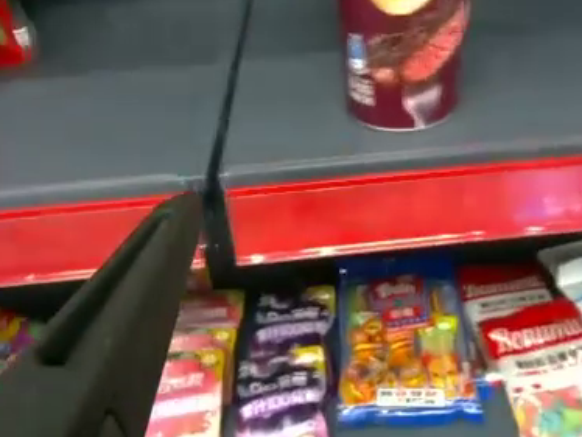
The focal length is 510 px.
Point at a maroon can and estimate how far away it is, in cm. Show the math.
Position in the image: (402, 39)
Endpoints: (344, 38), (464, 38)
Size in the image = 464 - 344 = 120 px
Real size: about 6.1 cm
Depth = focal length * real size / size in the image = 510 * 6.1 / 120 = 25.9 cm
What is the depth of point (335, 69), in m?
0.345
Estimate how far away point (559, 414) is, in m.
0.578
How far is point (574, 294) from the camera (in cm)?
65.1
